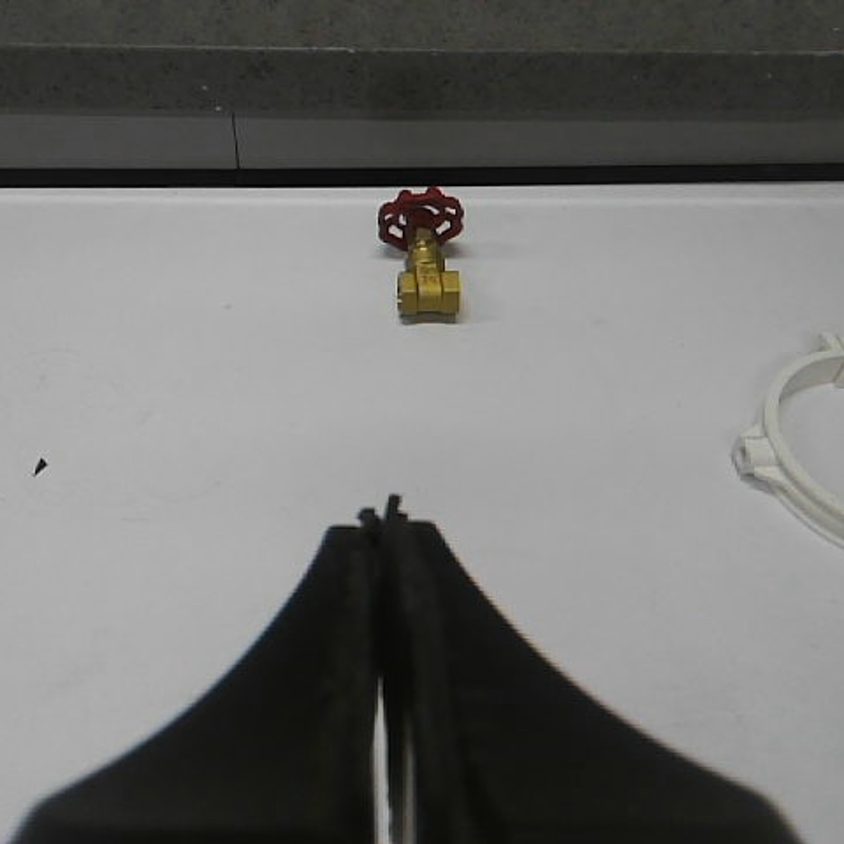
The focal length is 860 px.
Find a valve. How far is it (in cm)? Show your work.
Location: (419, 220)
Endpoints: (421, 192), (421, 313)
Span in the image = 313 - 192 = 121 px
Physical span ≈ 7.2 cm
Distance = focal length * physical span / span in the image = 860 * 7.2 / 121 = 51.2 cm
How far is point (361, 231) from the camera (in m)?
0.549
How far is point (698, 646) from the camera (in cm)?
36.1
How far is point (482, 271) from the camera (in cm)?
52.5
